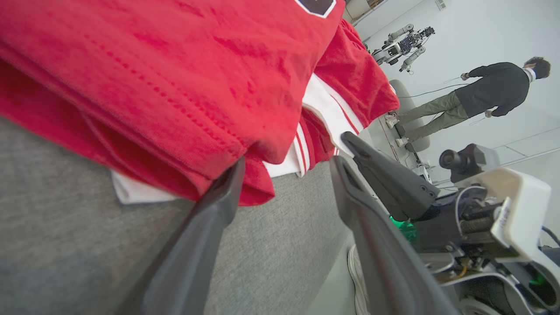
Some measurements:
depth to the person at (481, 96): 196.6 cm.
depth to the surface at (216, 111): 7.1 cm.
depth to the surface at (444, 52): 259.5 cm.
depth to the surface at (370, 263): 6.3 cm.
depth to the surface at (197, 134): 6.6 cm.
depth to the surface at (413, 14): 268.9 cm.
